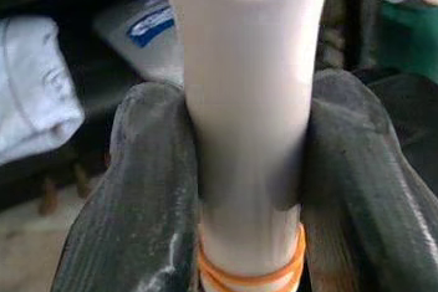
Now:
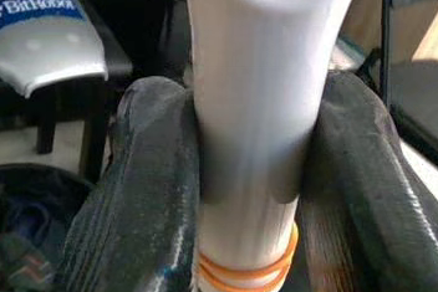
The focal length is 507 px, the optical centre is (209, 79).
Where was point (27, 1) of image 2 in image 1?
[164, 13]
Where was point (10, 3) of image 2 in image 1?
[151, 18]
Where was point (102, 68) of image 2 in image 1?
hidden
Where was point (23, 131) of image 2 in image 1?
hidden
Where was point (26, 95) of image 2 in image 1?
hidden
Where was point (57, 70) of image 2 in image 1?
hidden
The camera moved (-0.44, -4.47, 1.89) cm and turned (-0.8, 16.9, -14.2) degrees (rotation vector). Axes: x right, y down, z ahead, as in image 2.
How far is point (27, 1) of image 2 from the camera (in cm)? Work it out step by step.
Same point in image 1: (164, 13)
Lens distortion: small
Without the rotation = (164, 13) rotated by (0.8, -16.9, 14.2) degrees = (26, -28)
Disparity in y = -28 − 1 = -29 px
Pixels from centre = -28 − 79 = -107 px
Depth = (focal length × move down − pixels from centre × move ahead) ÷ disparity = (507 × (-4.47) − (-107) × 1.89) ÷ (-29) = (-2266.29 − (-202.23)) ÷ (-29) = -2064.06 ÷ (-29) = 71.2 cm
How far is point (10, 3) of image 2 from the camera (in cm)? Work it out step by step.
Same point in image 1: (151, 18)
Lens distortion: small
Without the rotation = (151, 18) rotated by (0.8, -16.9, 14.2) degrees = (11, -27)
Disparity in y = -27 − 3 = -30 px
Pixels from centre = -27 − 79 = -106 px
Depth = (focal length × move down − pixels from centre × move ahead) ÷ disparity = (507 × (-4.47) − (-106) × 1.89) ÷ (-30) = (-2266.29 − (-200.34)) ÷ (-30) = -2065.95 ÷ (-30) = 68.9 cm
